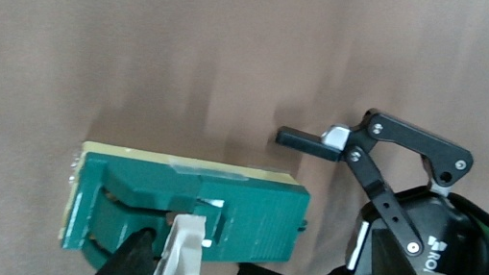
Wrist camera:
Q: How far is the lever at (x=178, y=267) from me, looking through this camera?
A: The depth is 13.8 centimeters.
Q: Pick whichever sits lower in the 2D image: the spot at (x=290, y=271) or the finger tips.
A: The spot at (x=290, y=271) is lower in the 2D image.
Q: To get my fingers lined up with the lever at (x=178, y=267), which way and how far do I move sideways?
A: Estimate: 3.0 centimeters left.
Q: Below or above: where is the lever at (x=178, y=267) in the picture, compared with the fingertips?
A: The lever at (x=178, y=267) appears below the fingertips in the picture.
